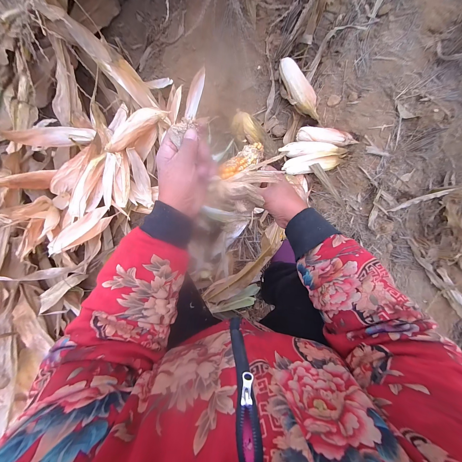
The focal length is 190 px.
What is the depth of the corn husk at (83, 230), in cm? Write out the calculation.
Opposite edges: (51, 255), (112, 215)
Real size: about 20.7 cm
Apparent size = sqrt((112 - 51)^2 + (255 - 215)^2) = 73 px
Distance = focal length * real size / apparent size = 190 * 20.7 / 73 = 53.9 cm
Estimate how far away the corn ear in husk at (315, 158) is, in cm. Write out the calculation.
Opposite edges: (281, 167), (341, 159)
Real size: about 21.5 cm
Apparent size = sqrt((341 - 281)^2 + (167 - 159)^2) = 61 px
Distance = focal length * real size / apparent size = 190 * 21.5 / 61 = 67.0 cm
